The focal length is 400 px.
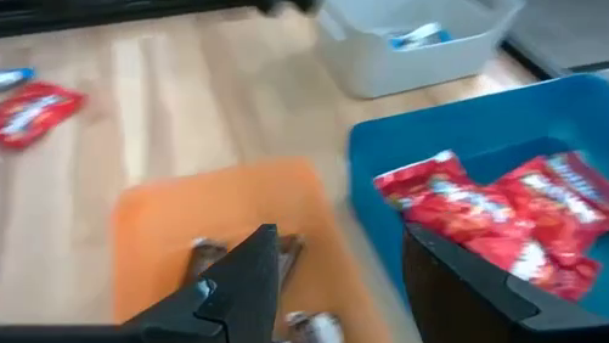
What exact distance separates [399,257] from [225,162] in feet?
0.584

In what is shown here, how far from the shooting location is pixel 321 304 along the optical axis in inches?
10.37

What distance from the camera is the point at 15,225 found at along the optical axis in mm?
302

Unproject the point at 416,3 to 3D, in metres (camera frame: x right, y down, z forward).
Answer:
(0.144, -0.216, 0.505)

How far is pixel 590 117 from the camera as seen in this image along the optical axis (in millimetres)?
355

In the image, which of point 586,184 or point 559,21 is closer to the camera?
point 586,184

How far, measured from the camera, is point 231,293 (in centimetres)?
6.5

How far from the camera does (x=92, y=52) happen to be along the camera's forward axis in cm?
46.0

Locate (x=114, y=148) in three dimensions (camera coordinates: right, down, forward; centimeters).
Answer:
(-17.0, -2.0, 35.9)

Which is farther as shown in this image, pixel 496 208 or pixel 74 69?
pixel 74 69

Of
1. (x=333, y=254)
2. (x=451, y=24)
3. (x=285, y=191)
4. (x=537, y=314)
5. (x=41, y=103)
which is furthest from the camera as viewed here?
(x=451, y=24)

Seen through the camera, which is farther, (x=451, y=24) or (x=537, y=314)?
(x=451, y=24)

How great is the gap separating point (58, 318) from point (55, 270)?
0.122 feet

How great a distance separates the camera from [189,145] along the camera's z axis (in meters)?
0.365

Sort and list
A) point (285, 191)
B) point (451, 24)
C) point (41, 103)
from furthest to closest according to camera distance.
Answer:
point (451, 24)
point (41, 103)
point (285, 191)

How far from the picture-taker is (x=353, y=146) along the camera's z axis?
29.2 cm

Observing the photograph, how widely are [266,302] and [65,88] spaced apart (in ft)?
1.398

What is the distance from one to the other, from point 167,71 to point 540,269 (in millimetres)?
402

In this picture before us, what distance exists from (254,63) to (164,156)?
6.42 inches

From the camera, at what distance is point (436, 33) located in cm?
46.4

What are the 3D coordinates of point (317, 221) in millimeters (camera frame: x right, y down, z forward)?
(9, 34, 264)

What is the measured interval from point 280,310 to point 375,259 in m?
0.079

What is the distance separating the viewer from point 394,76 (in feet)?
1.307
